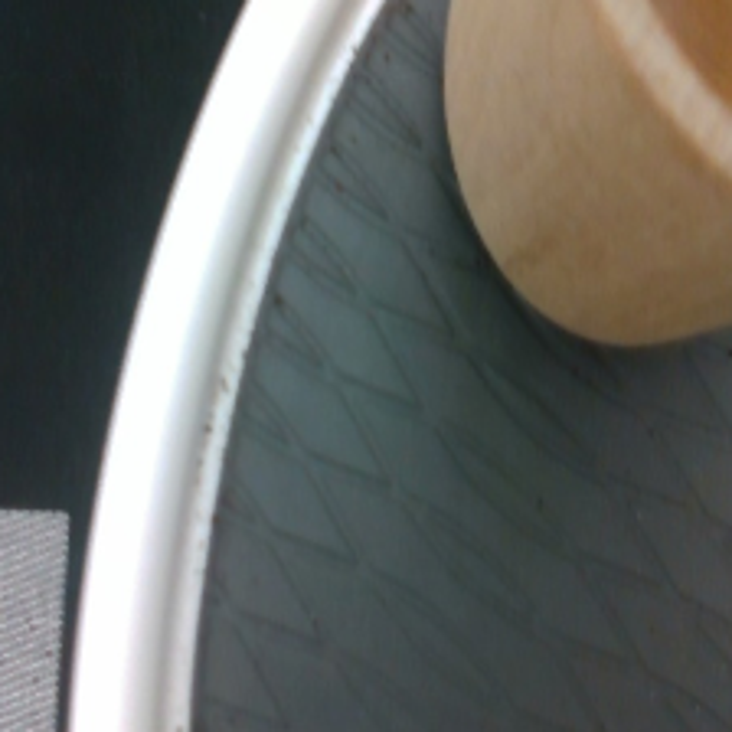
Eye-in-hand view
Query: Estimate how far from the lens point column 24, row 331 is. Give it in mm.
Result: 309 millimeters
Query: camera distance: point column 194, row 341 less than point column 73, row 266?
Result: yes
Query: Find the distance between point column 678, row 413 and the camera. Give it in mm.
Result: 137 millimeters
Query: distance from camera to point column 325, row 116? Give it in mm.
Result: 135 millimeters
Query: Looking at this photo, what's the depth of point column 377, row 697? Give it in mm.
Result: 131 millimeters
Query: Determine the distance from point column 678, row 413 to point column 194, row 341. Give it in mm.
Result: 81 millimeters
